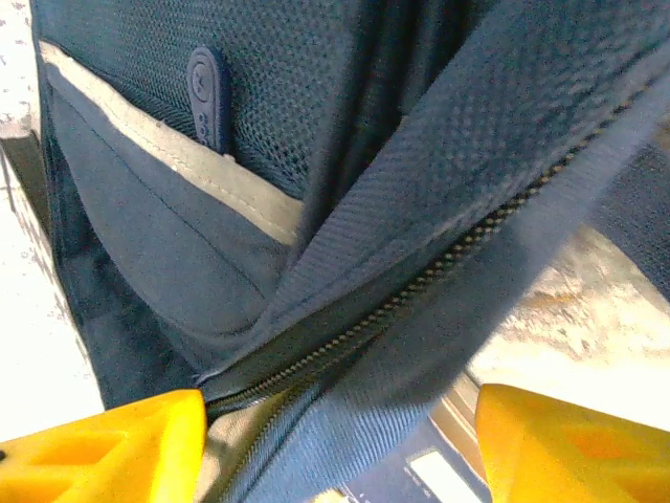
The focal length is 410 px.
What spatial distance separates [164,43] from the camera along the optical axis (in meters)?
0.128

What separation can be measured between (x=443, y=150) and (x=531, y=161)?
0.045 ft

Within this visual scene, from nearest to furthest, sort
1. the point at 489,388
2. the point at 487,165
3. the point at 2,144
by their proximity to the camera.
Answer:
the point at 487,165 → the point at 489,388 → the point at 2,144

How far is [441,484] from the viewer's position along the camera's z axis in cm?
18.4

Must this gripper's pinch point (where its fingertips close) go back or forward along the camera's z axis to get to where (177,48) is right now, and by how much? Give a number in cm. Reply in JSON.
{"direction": "forward", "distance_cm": 3.0}

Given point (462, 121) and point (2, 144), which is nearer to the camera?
point (462, 121)

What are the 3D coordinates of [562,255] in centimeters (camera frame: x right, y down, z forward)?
(6.7, 0.1, 12.0)

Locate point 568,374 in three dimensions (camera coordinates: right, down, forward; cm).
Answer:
(7.4, 3.9, 12.9)

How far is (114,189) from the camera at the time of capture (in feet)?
0.554

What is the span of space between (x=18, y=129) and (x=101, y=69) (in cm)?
51.2

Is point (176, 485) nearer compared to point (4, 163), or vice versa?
point (176, 485)

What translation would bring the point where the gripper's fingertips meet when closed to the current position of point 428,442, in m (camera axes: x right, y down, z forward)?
(0.040, 0.049, 0.087)

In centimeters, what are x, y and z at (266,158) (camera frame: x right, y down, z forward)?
(-1.9, -2.4, 10.8)

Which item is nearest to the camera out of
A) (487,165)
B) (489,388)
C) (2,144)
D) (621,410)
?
(487,165)

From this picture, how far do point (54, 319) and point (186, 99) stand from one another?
735 mm

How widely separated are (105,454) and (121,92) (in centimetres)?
13.4

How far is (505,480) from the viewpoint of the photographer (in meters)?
0.077

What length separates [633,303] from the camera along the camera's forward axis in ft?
0.361

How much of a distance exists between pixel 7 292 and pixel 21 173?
0.838 feet

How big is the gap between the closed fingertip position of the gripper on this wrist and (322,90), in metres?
0.073

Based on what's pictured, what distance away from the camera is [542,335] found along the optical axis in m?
0.132

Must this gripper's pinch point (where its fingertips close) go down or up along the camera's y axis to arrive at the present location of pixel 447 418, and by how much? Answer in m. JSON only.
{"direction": "down", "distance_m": 0.034}

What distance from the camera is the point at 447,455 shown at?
0.575 feet

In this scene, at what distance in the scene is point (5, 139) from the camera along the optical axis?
541 mm

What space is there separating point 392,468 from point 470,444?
0.052 metres

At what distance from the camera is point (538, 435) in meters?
0.068

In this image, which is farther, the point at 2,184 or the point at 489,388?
the point at 2,184
